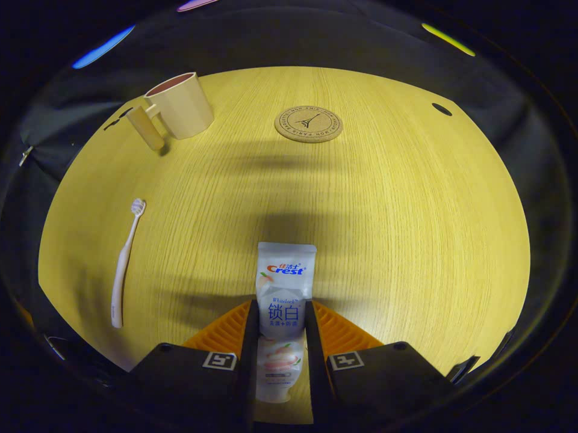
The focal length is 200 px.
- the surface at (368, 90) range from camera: 28.4 centimeters
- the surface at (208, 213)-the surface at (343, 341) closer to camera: The surface at (343, 341)
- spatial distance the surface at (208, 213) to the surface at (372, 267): 16.4 centimeters
